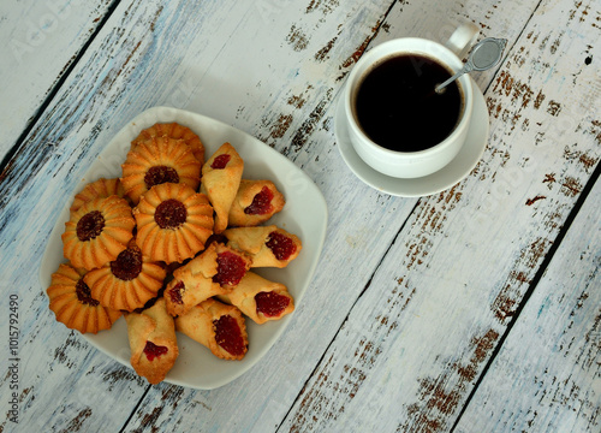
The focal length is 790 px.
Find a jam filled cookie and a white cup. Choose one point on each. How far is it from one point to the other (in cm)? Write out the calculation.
Jam filled cookie: pixel (221, 182), depth ≈ 62.9 cm
White cup: pixel (434, 152), depth ≈ 57.4 cm
Gap across the image ≈ 16.1 cm
Depth gap = 62.9 - 57.4 = 5.5 cm
Distance = √(gap across the image² + depth gap²) = √(16.1² + 5.5²) = 17.0 cm
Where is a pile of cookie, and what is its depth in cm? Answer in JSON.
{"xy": [174, 250], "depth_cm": 62.7}
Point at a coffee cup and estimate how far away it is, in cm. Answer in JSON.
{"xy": [410, 105], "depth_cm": 59.7}
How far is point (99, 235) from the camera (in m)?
0.628
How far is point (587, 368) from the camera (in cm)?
67.1
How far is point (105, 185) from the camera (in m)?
0.655
